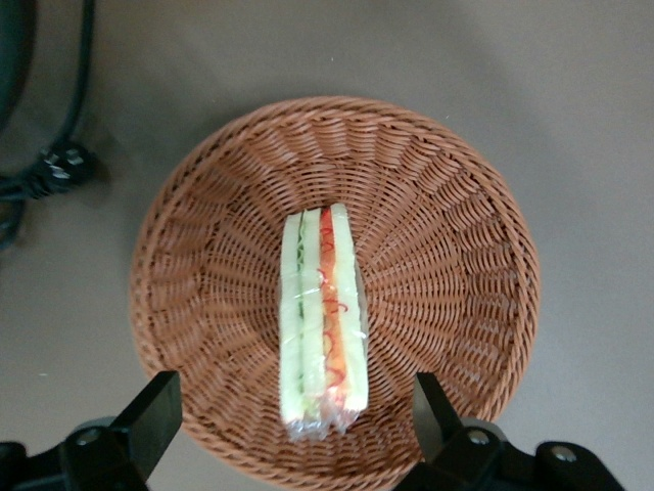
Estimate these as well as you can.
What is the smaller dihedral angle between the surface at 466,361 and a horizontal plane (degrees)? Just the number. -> 62
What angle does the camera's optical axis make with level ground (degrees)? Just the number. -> 83
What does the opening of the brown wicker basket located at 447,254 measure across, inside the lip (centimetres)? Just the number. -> 27
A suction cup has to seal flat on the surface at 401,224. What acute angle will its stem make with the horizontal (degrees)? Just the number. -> 83
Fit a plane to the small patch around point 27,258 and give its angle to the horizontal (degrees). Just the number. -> 0
